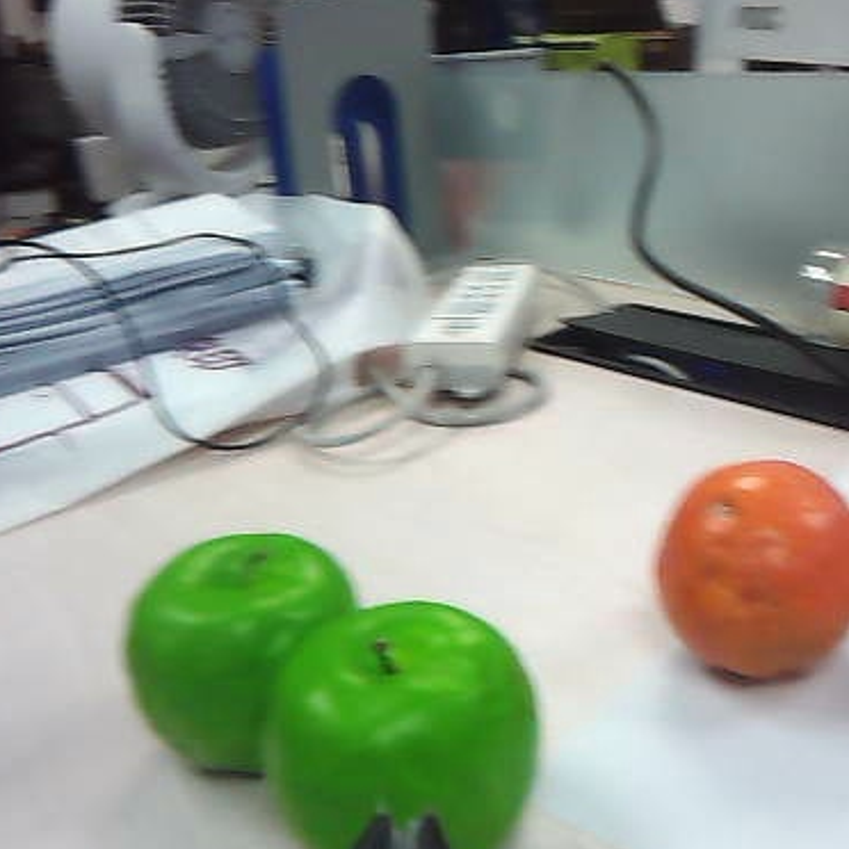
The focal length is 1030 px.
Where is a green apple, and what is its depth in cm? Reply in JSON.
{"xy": [224, 612], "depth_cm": 33.8}
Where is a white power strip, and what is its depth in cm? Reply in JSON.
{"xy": [473, 336], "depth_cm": 62.8}
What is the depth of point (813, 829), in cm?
31.5
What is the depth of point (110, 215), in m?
1.12
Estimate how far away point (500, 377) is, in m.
0.63
